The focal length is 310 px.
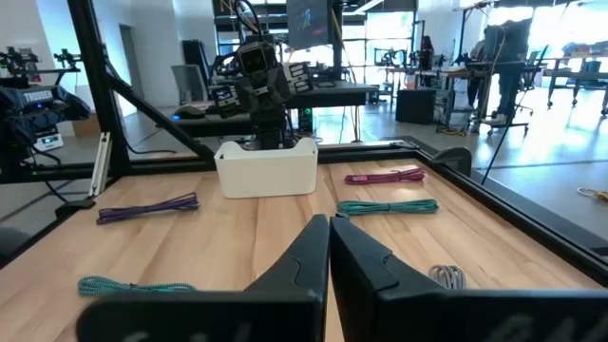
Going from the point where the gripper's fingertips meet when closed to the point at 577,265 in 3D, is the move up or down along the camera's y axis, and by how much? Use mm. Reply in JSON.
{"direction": "down", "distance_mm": 93}

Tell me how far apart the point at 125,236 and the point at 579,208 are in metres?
2.769

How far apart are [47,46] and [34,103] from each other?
4.089 metres

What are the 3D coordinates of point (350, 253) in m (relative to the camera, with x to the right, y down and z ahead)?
(0.012, 0.020, 0.076)

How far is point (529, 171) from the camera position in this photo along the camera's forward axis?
9.208 ft

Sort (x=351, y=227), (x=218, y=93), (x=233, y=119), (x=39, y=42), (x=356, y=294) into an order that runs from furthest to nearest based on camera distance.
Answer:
1. (x=39, y=42)
2. (x=233, y=119)
3. (x=218, y=93)
4. (x=351, y=227)
5. (x=356, y=294)

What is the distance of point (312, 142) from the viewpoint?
658 mm

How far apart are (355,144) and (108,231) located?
23.83 inches

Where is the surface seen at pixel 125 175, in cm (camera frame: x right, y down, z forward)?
(-41.5, 0.5, 72.5)

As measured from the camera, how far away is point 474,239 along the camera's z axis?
1.412ft

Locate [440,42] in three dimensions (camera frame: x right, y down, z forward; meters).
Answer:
(2.290, -2.153, 5.031)

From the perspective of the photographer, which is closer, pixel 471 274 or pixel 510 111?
pixel 471 274

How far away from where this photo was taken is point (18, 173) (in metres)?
0.712

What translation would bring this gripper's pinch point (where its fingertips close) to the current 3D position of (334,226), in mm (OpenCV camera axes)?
(0, -2, -16)

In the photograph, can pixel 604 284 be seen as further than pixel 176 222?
No

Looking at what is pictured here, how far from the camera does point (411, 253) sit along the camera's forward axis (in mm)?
408

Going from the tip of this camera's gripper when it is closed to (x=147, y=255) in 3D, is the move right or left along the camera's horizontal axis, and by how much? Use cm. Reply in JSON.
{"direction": "left", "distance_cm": 22.3}

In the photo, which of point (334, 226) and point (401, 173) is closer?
point (334, 226)

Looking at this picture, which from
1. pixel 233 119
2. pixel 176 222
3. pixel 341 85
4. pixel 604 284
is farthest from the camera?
pixel 341 85

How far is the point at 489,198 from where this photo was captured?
1.692ft

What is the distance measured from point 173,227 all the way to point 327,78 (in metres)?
1.094

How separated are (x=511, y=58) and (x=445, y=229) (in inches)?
164.01

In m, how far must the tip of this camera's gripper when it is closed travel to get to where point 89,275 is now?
0.408

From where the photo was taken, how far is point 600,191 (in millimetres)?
2374

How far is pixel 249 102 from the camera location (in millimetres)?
553

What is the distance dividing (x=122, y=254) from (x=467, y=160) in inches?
27.46

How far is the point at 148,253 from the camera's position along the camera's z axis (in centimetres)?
42.8
